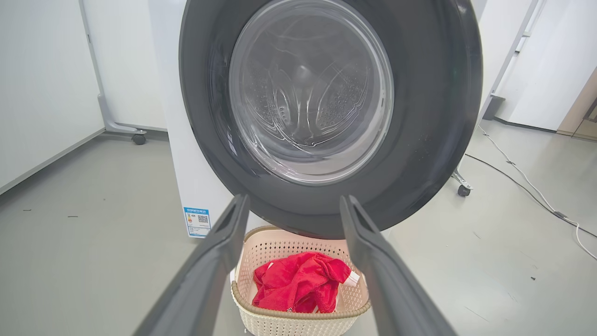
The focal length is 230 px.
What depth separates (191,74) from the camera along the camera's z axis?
0.335m

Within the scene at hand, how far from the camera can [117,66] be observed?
0.856 m

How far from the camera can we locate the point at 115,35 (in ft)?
2.623

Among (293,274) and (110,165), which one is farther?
(110,165)

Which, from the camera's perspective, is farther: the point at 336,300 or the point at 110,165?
the point at 110,165

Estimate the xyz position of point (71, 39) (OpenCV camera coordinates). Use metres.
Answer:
(-0.781, -0.424, 0.736)

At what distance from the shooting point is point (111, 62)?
2.782 ft

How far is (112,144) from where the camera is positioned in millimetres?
921

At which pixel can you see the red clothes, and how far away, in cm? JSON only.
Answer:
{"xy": [298, 282], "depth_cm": 43.4}

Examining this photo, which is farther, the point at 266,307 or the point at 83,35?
the point at 83,35

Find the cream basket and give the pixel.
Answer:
[298,322]

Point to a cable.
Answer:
(527, 182)

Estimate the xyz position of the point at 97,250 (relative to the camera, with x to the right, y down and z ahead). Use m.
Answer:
(-0.491, 0.215, 0.536)

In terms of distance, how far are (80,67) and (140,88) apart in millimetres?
198

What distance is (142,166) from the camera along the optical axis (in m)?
0.845

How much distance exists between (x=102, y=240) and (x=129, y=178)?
26.5cm

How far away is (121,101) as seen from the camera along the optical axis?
3.046 feet

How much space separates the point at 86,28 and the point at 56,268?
0.815m

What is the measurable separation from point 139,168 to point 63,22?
1.758 ft

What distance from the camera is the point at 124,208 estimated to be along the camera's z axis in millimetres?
661
